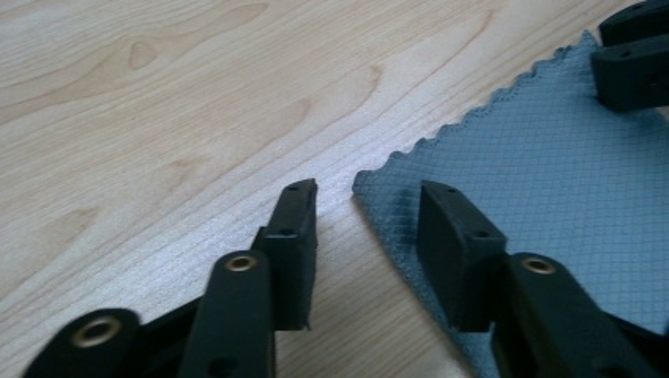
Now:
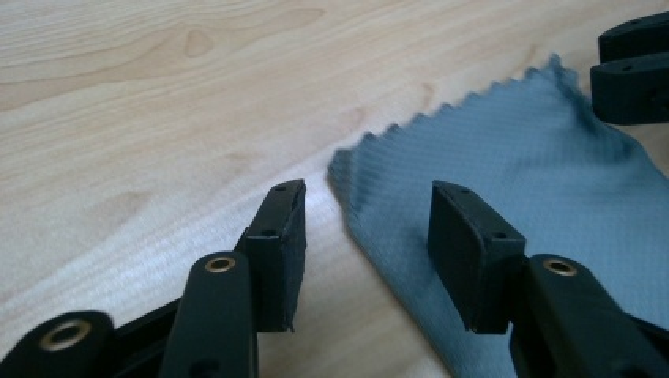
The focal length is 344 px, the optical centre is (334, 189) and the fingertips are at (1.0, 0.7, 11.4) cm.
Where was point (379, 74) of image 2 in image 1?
[325, 62]
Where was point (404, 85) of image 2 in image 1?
[351, 70]
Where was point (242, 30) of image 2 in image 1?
[184, 35]
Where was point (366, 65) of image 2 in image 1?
[312, 54]
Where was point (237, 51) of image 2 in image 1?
[180, 57]
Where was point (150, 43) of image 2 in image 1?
[95, 60]
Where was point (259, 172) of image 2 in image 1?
[204, 176]
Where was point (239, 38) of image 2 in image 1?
[181, 44]
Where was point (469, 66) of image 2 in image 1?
[420, 42]
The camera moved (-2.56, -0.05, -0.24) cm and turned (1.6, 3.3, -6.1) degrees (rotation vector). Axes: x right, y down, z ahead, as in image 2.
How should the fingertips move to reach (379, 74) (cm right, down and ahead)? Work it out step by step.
Match in image 1: (325, 62)
Lens distortion: small
Corrected for the turn = (325, 62) rotated by (-1.6, -3.3, 6.1) degrees = (318, 71)
Shift in x = 318 - 379 = -61 px
Pixels from centre = 318 - 334 = -16 px
Depth = (focal length × move right - pixels from centre × move ahead) / shift = (344 × (-2.56) - (-16) × (-0.24)) / (-61) = (-880.64 - 3.84) / (-61) = -884.48 / (-61) = 14.5 cm
Right of the camera = (x - centre x) × depth / focal length = (379 - 334) × 14.5 / 344 = 1.9 cm
Down from the camera = (y - centre y) × depth / focal length = (74 - 189) × 14.5 / 344 = -4.8 cm
Offset = (right, down, depth) - fingertips = (1.9, -4.8, 14.5) - (1.0, 0.7, 11.4) = (0.9, -5.5, 3.1) cm
Would the fingertips close on that exact spot? no
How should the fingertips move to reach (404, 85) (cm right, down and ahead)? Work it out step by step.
Match in image 1: (351, 70)
Lens distortion: small
Corrected for the turn = (351, 70) rotated by (-1.6, -3.3, 6.1) degrees = (343, 82)
Shift in x = 343 - 404 = -61 px
Pixels from centre = 343 - 334 = 9 px
Depth = (focal length × move right - pixels from centre × move ahead) / shift = (344 × (-2.56) - 9 × (-0.24)) / (-61) = (-880.64 - (-2.16)) / (-61) = -878.48 / (-61) = 14.4 cm
Right of the camera = (x - centre x) × depth / focal length = (404 - 334) × 14.4 / 344 = 2.9 cm
Down from the camera = (y - centre y) × depth / focal length = (85 - 189) × 14.4 / 344 = -4.4 cm
Offset = (right, down, depth) - fingertips = (2.9, -4.4, 14.4) - (1.0, 0.7, 11.4) = (1.9, -5.1, 3.0) cm
Would the fingertips close on that exact spot? no
